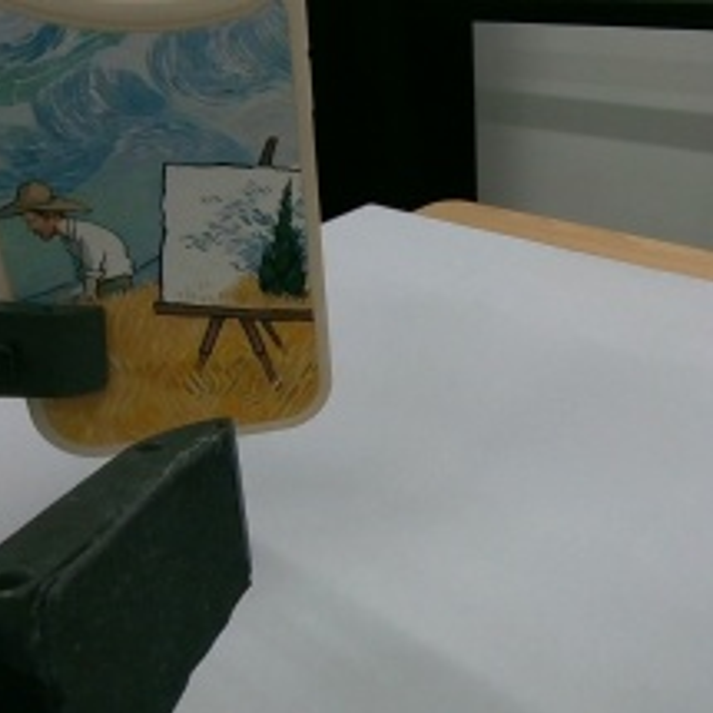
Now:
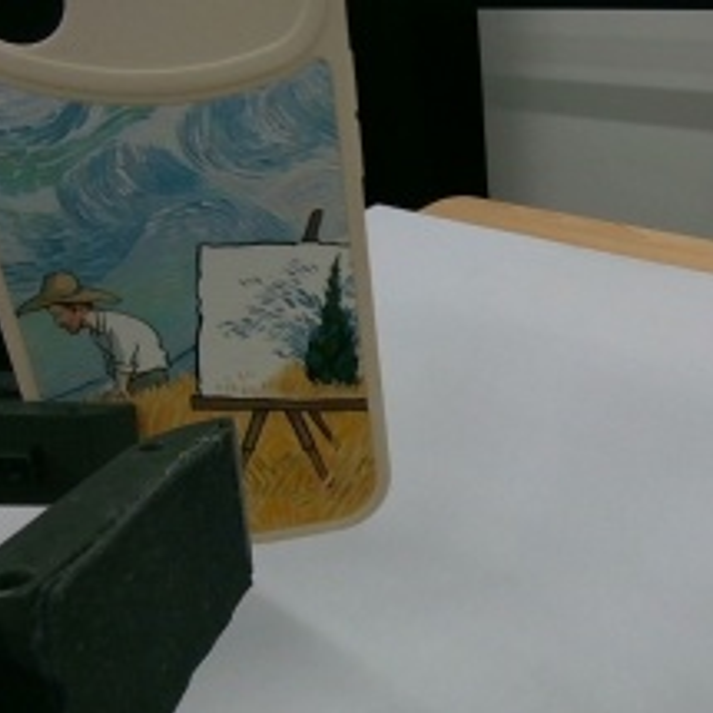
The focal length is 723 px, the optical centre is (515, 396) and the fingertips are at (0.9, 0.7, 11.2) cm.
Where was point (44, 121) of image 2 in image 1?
[22, 40]
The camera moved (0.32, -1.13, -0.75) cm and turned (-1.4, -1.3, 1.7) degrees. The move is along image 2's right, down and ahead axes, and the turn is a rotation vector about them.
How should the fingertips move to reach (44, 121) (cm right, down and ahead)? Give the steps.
Same point in image 1: (22, 40)
Lens distortion: small
Without the rotation = (22, 40) rotated by (1.4, 1.3, -1.7) degrees = (29, 38)
Disparity in y = 38 - 121 = -83 px
Pixels from centre = 38 - 396 = -358 px
Depth = (focal length * move down - pixels from centre * move ahead) / disparity = (723 * (-1.13) - (-358) * (-0.75)) / (-83) = (-816.99 - 268.5) / (-83) = -1085.49 / (-83) = 13.1 cm
Right of the camera = (x - centre x) * depth / focal length = (44 - 515) * 13.1 / 723 = -8.5 cm
Down from the camera = (y - centre y) * depth / focal length = (121 - 396) * 13.1 / 723 = -5.0 cm
Offset = (right, down, depth) - fingertips = (-8.5, -5.0, 13.1) - (0.9, 0.7, 11.2) = (-9.4, -5.7, 1.9) cm
Between the fingers? no
